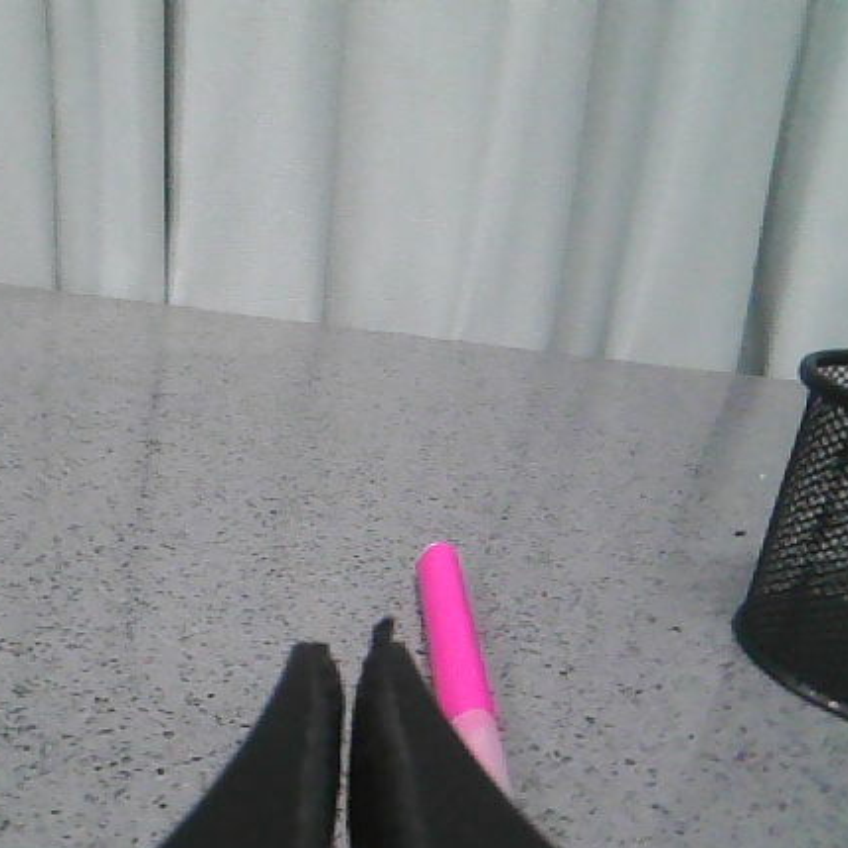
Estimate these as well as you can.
How much further along its pointing direction must the tool tip go to reach the level of the pen?
about 12.6 centimeters

Relative to my gripper, is the pen on the left or the right?
right

